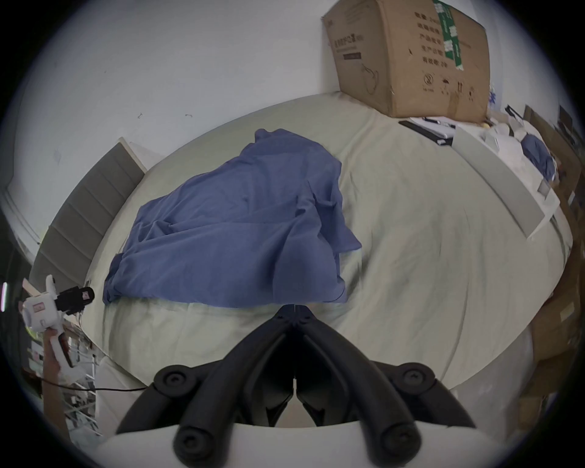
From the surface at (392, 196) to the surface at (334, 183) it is 91 millimeters.
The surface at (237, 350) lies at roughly 61 millimeters from the camera.
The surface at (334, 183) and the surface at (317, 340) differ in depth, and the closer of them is the surface at (317, 340).
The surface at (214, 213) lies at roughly 304 millimeters from the camera.
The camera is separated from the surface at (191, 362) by 154 millimeters.
